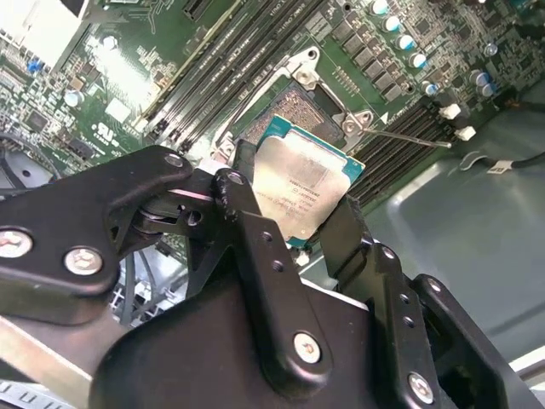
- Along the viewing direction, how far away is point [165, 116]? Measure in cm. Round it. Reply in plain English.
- From the lens, point [165, 116] is about 23 cm away.
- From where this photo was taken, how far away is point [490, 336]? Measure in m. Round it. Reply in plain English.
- Along the camera's viewing axis, point [490, 336] is 0.14 m out.
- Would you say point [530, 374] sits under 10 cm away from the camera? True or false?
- false
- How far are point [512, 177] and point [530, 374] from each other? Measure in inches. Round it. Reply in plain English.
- Straight-line distance, point [512, 177] to point [530, 374]: 4 in.
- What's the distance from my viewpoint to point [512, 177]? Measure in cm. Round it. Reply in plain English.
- Looking through the camera, point [512, 177] is about 20 cm away.
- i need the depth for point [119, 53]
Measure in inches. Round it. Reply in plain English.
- Point [119, 53] lies at roughly 8 in from the camera.
